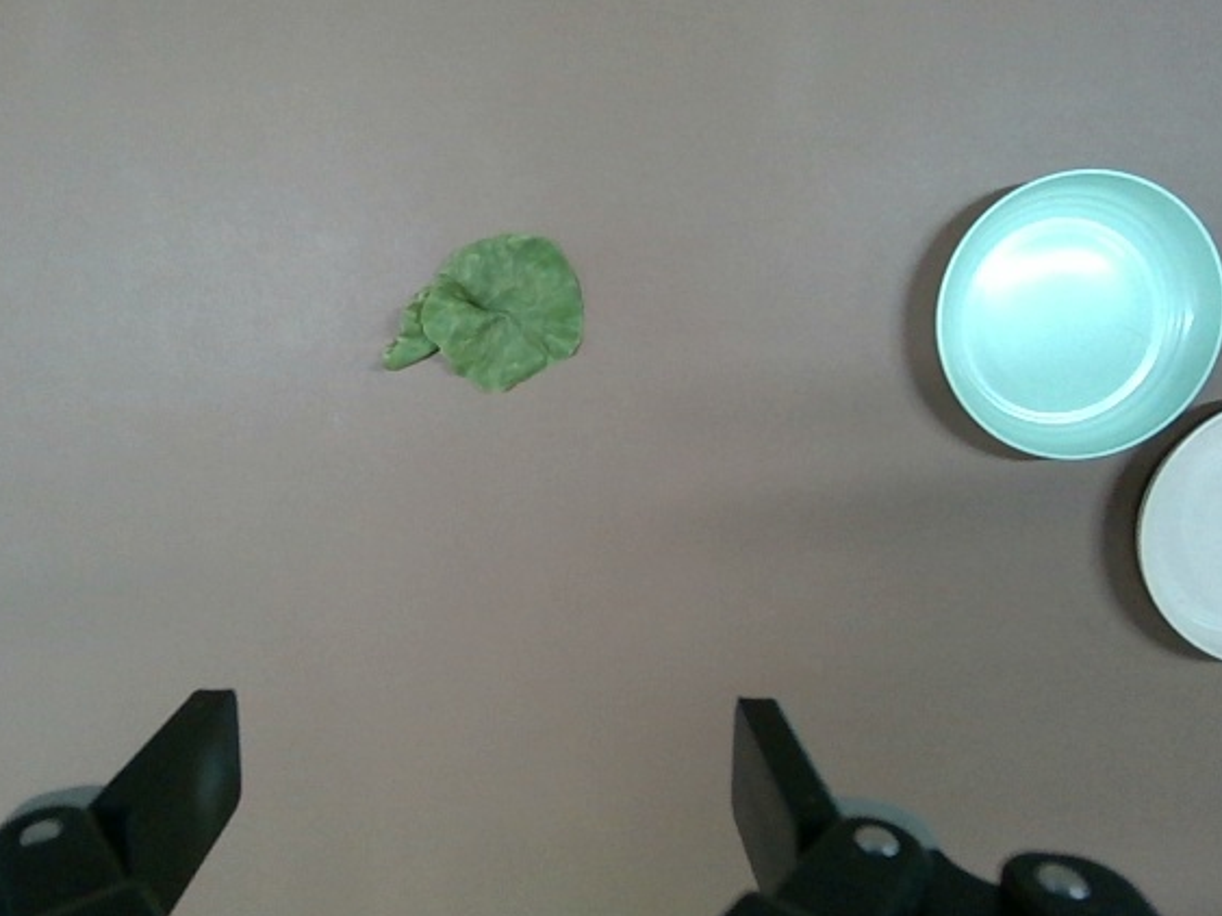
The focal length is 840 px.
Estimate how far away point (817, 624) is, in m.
0.63
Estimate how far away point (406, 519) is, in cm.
62.5
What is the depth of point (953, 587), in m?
0.62
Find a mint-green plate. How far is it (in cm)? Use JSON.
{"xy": [1079, 311], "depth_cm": 59.5}
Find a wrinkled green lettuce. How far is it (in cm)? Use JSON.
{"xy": [498, 311], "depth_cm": 59.9}
